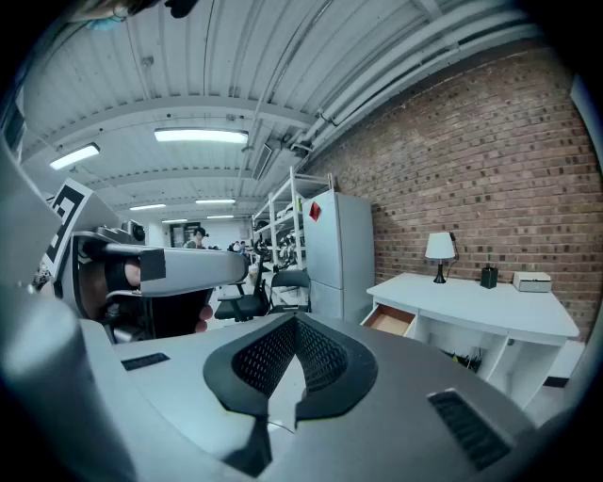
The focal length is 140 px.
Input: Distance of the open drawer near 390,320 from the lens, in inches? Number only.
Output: 31.7
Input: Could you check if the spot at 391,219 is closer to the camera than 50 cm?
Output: No
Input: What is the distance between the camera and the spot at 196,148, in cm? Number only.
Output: 192.1
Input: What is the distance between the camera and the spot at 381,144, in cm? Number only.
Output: 119.4
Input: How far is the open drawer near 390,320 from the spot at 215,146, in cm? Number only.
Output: 327.6
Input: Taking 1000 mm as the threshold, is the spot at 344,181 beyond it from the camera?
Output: Yes
